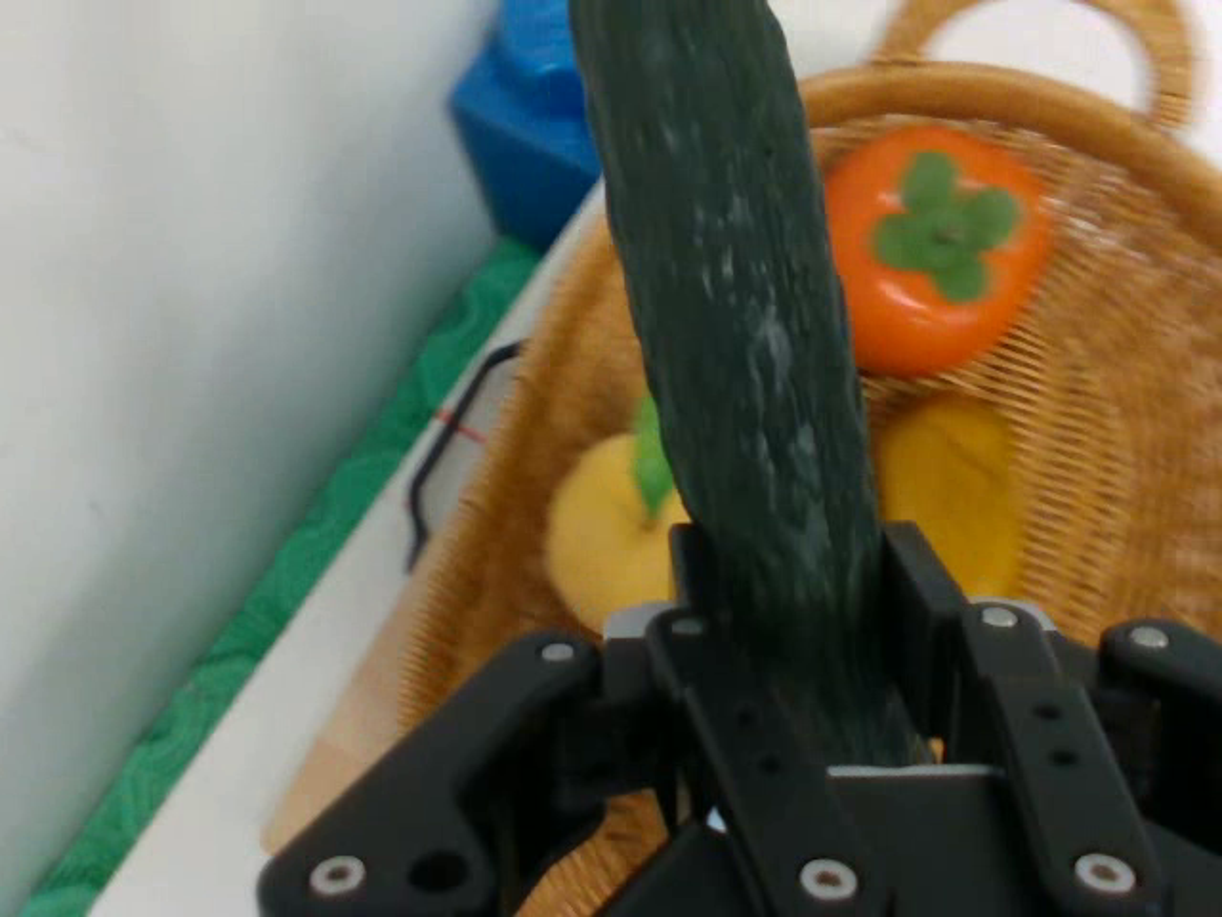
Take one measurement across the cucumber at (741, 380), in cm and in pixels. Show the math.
Physical span: about 3.0 cm
Opposite edges: (654, 398), (853, 359)
Span in the image = sqrt((853 - 654)^2 + (398 - 359)^2) = 203 px
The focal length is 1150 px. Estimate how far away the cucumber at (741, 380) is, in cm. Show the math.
Distance = focal length * physical span / span in the image = 1150 * 3.0 / 203 = 17.0 cm
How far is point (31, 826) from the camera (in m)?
0.624
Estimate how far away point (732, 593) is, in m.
0.175
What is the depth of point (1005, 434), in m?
0.404
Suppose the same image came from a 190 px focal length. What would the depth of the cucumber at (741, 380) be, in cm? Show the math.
Distance = focal length * physical span / span in the image = 190 * 3.0 / 203 = 2.8 cm
